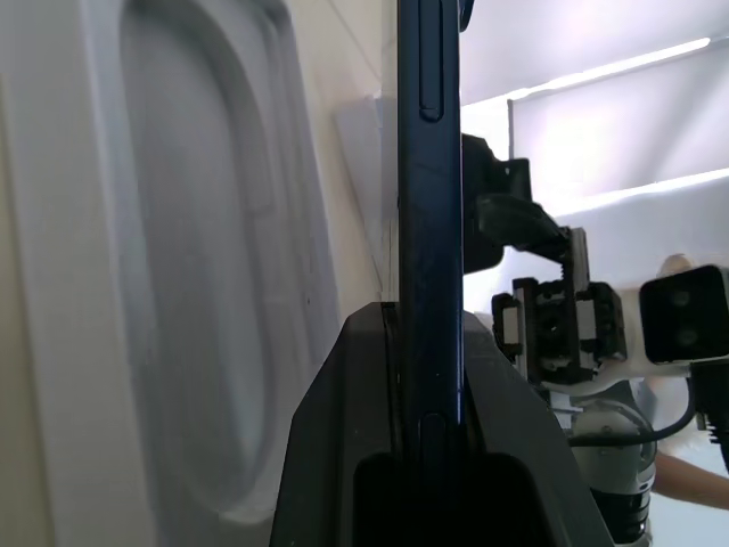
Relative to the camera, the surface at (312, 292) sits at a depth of 20.8 centimeters.
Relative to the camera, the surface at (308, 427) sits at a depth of 6.1 centimeters.
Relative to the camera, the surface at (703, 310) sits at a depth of 20.0 centimeters.
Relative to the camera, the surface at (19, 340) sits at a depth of 8.6 centimeters.
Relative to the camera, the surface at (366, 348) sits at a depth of 7.3 centimeters.
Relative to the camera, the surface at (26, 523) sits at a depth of 8.3 centimeters.
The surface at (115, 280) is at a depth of 9.7 centimeters.
